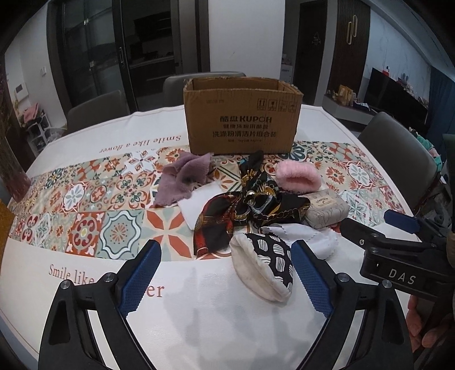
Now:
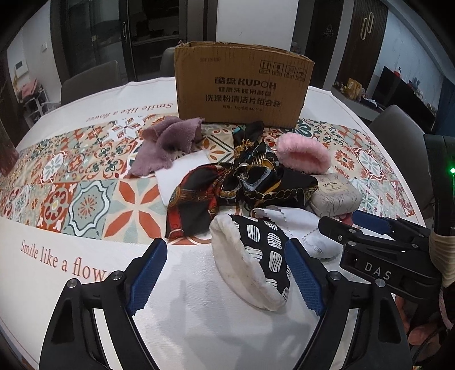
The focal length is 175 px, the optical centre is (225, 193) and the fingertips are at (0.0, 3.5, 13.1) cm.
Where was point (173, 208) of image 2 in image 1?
[198, 231]
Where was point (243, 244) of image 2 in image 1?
[256, 253]
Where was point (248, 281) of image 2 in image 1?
[262, 281]
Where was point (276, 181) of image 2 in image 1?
[276, 205]
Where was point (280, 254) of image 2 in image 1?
[283, 259]
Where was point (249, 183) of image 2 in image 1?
[256, 208]
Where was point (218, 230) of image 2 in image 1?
[237, 245]
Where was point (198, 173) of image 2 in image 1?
[215, 202]
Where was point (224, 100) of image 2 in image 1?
[229, 135]
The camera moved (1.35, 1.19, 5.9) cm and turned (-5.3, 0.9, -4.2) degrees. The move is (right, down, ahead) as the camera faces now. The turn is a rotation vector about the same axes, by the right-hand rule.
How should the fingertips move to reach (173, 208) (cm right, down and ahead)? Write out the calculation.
Match in image 1: (198, 231)
Lens distortion: small
Without the rotation = (198, 231) rotated by (5.3, -0.9, 4.2) degrees = (194, 212)
Shift in x = 194 − 173 = 21 px
Pixels from centre = 194 − 225 = -31 px
Depth = (focal length × move right − pixels from centre × move ahead) ÷ shift = (175 × 1.35 − (-31) × 5.9) ÷ 21 = (236.25 − (-182.9)) ÷ 21 = 419.15 ÷ 21 = 20.0 cm
Right of the camera ≈ -6.1 cm
Down from the camera ≈ 1.7 cm
From the fingertips = (right, down, depth) − fingertips = (-6.1, 1.7, 20.0) − (0.0, 3.5, 13.1) = (-6.1, -1.8, 6.9) cm
Between the fingers? no
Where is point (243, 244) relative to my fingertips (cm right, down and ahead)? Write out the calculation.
Match in image 1: (256, 253)
Lens distortion: small
Without the rotation = (256, 253) rotated by (5.3, -0.9, 4.2) degrees = (249, 237)
Shift in y = 237 − 244 = -7 px, too small to triangulate
Estimated depth ≈ 13.8 cm
Right of the camera = (x − centre x) × depth ÷ focal length = (243 − 225) × 13.8 ÷ 175 = 1.4 cm
Down from the camera = (y − centre y) × depth ÷ focal length = (244 − 193) × 13.8 ÷ 175 = 4.0 cm
From the fingertips = (right, down, depth) − fingertips = (1.4, 4.0, 13.8) − (0.0, 3.5, 13.1) = (1.4, 0.5, 0.7) cm
Between the fingers? maybe
